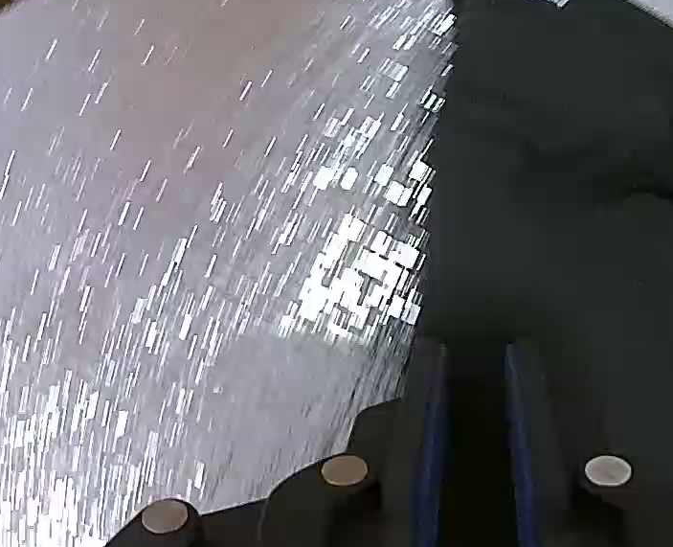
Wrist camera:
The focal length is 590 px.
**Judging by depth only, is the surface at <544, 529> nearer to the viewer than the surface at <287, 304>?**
Yep

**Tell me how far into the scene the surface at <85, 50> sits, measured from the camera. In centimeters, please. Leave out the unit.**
21.7

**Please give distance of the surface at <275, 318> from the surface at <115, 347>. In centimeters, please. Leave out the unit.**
4.5

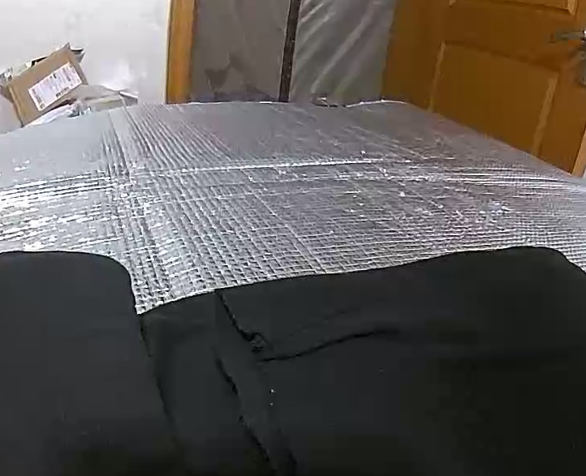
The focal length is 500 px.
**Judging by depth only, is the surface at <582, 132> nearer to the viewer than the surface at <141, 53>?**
Yep

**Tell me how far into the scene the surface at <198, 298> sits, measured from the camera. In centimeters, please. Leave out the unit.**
19.7

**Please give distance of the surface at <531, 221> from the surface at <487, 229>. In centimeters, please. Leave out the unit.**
5.9

